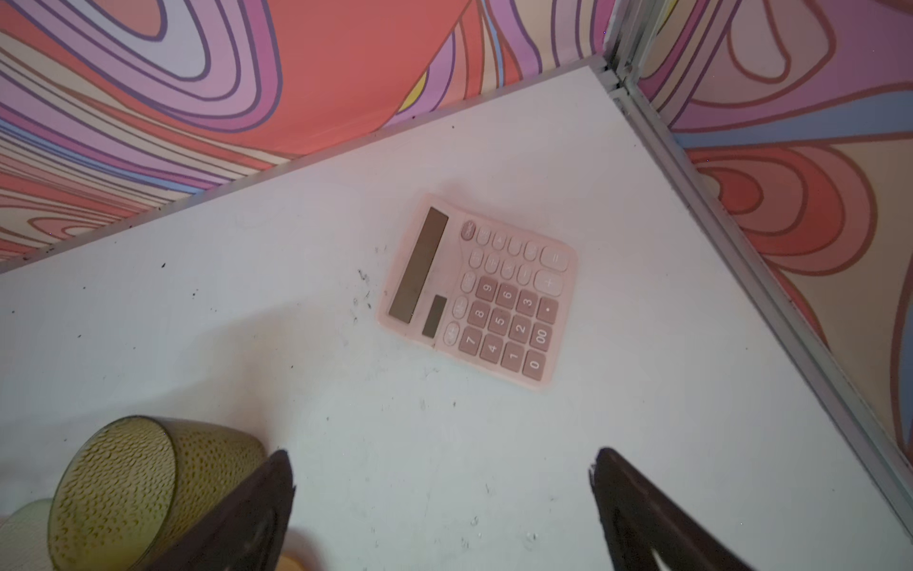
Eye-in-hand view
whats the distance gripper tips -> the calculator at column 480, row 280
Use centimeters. The fingertips are 18.5 cm from the calculator at column 480, row 280.
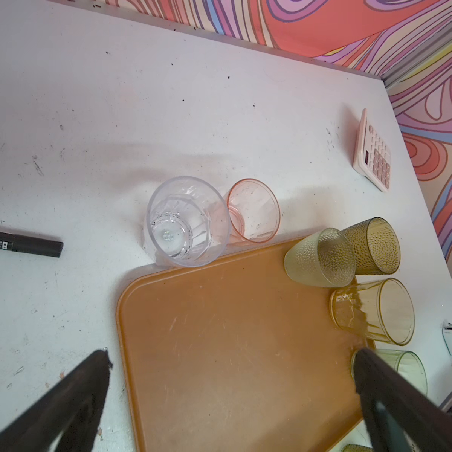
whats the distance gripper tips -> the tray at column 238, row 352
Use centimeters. The fingertips are 25.0 cm from the tray at column 238, row 352.
